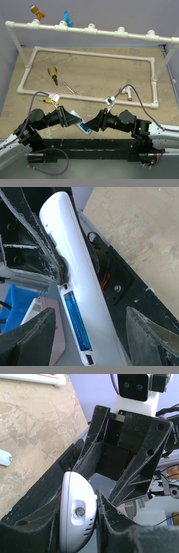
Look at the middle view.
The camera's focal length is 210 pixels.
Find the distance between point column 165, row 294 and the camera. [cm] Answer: 31.6 centimeters
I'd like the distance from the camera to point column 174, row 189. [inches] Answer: 13.7 inches
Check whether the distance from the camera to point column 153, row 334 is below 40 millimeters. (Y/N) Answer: N
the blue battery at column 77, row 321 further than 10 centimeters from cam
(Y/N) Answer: Y
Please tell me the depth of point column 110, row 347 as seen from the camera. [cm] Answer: 14.8 centimeters
